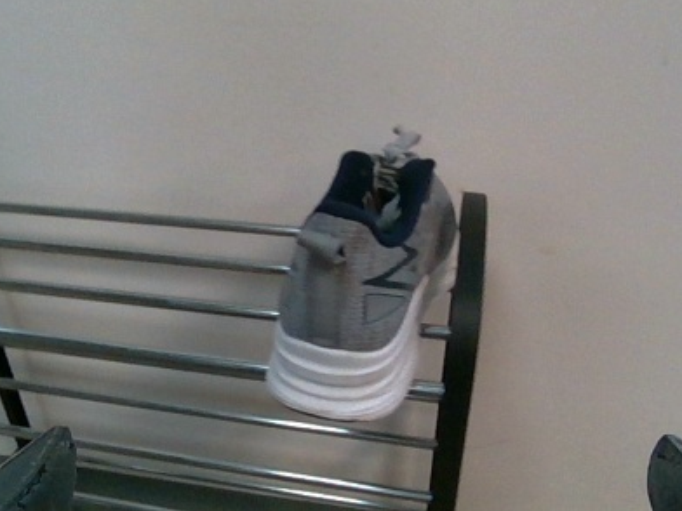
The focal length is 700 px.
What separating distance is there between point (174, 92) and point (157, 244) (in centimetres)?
14.6

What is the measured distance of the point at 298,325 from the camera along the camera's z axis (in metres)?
0.39

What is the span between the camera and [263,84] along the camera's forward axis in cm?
55.3

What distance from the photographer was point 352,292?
377mm

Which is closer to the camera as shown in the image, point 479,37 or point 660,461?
point 660,461

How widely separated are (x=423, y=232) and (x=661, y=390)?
36.8 cm

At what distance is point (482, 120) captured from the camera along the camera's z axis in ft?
1.79

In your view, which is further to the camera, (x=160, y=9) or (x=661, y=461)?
(x=160, y=9)

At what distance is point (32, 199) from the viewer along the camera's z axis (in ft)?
2.08

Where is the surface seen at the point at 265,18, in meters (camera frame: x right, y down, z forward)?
(-0.057, -0.178, 0.529)

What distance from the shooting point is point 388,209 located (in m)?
0.41

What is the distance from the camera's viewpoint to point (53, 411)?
0.78 m

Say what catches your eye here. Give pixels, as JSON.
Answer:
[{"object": "rack", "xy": [100, 350]}]

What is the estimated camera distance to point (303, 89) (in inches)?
21.68

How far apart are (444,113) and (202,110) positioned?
19.4cm

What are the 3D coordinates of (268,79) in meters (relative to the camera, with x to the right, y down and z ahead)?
(-0.057, -0.138, 0.551)

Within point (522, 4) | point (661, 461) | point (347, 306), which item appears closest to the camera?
point (661, 461)

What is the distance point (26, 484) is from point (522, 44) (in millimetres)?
502
